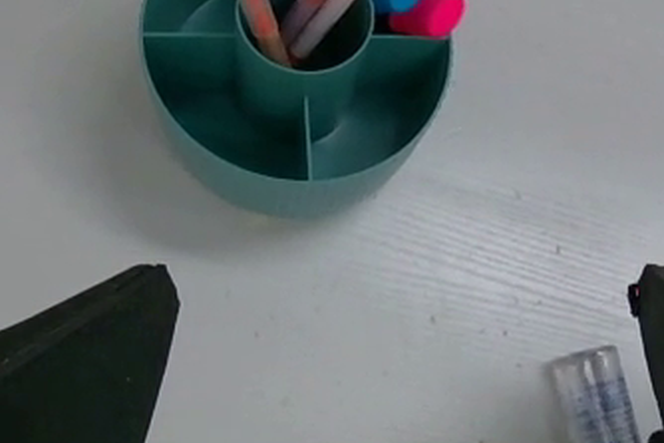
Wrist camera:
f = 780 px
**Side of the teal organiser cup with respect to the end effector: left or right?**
left

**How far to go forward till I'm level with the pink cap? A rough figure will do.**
0.22 m

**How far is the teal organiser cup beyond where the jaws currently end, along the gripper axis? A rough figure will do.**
0.19 m

